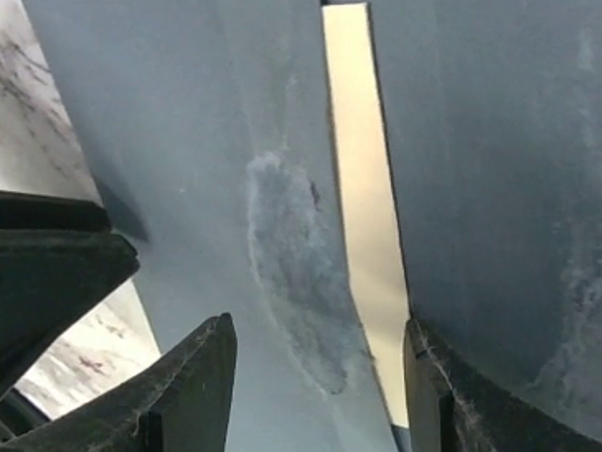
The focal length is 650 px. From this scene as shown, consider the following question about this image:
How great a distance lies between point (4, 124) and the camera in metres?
0.21

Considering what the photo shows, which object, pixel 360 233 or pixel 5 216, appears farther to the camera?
pixel 5 216

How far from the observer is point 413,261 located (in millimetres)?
138

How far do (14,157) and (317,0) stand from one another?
5.24 inches

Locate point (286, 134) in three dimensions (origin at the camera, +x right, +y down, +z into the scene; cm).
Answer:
(-0.3, -2.0, 14.1)

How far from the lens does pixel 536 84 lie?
0.347ft

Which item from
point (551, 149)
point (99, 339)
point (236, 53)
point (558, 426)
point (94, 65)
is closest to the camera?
point (558, 426)

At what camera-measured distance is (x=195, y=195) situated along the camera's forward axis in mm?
169

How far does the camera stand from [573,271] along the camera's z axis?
118mm

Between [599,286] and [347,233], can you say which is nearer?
[599,286]

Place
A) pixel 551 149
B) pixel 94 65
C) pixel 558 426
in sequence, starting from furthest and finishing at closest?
1. pixel 94 65
2. pixel 551 149
3. pixel 558 426

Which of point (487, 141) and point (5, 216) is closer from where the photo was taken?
point (487, 141)

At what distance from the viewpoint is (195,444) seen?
11.2 centimetres

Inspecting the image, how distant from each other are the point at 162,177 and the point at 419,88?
81mm

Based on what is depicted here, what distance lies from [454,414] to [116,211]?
133mm

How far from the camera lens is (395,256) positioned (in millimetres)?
140

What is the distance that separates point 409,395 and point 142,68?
9.8cm

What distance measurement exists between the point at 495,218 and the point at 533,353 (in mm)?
32

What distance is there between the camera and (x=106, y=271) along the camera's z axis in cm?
17.5

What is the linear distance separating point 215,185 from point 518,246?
0.08 meters

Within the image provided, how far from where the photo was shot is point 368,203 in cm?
13.6

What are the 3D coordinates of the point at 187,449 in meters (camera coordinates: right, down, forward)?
(-0.019, 0.037, 0.106)

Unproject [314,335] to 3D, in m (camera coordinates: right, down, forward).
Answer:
(0.004, 0.029, 0.169)
